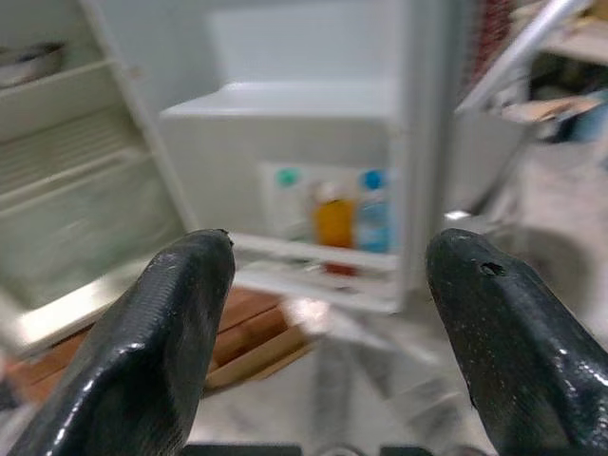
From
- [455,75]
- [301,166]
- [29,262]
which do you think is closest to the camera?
[455,75]

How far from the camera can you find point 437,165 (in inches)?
17.90

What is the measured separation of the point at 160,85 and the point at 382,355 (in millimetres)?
744

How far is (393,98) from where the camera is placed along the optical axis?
41.1 centimetres

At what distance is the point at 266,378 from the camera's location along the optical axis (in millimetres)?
912

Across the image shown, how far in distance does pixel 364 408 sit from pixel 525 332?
872mm

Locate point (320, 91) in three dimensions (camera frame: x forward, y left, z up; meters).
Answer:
(0.463, -0.015, 0.166)

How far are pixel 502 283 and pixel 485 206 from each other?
2.086 ft

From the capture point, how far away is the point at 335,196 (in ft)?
1.845

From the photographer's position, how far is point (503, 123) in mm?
843

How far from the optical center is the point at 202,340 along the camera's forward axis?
0.255ft

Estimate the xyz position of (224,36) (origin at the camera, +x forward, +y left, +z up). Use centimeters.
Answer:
(47.6, 10.5, 24.1)

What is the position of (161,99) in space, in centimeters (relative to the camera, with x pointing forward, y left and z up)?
(50.9, 19.7, 17.3)

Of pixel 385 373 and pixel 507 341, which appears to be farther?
pixel 385 373

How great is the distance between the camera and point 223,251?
0.094m

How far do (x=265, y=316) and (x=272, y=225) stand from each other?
11.25 inches

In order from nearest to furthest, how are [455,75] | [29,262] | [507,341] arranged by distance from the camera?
[507,341]
[455,75]
[29,262]

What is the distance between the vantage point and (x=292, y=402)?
0.866m

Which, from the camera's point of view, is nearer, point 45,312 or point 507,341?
point 507,341

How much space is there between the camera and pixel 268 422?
0.844 meters

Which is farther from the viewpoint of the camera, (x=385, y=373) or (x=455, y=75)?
(x=385, y=373)

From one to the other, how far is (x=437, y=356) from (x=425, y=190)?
22.95 inches

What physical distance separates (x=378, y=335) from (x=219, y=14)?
775 mm
